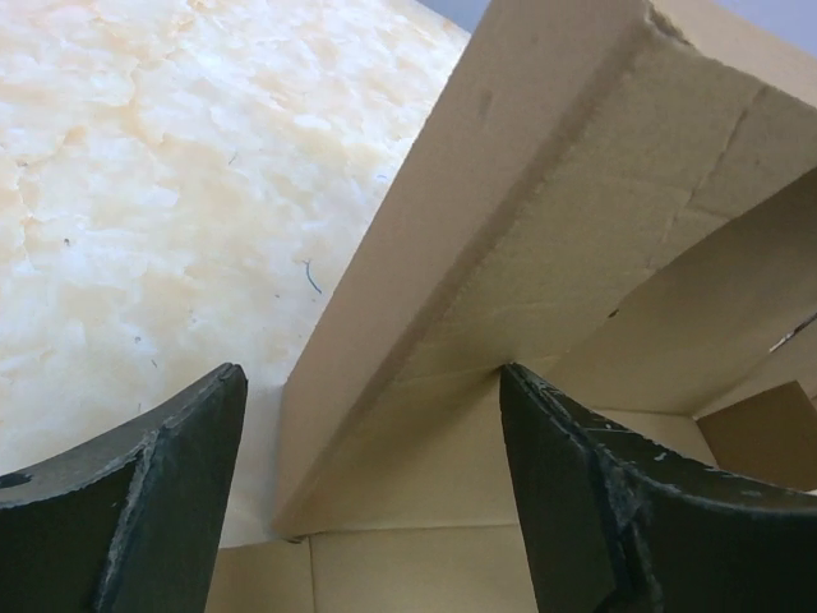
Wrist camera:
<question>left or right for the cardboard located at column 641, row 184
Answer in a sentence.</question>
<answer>Relative to the gripper, the cardboard located at column 641, row 184 is on the right.</answer>
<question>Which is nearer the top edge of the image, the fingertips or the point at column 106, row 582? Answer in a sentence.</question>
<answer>The fingertips are closer to the top edge than the point at column 106, row 582.</answer>
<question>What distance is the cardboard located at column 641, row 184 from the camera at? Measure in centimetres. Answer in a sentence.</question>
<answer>In this image, the depth of the cardboard located at column 641, row 184 is roughly 9.8 centimeters.</answer>
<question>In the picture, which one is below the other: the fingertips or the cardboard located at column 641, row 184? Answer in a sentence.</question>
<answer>In the picture, the fingertips are below the cardboard located at column 641, row 184.</answer>
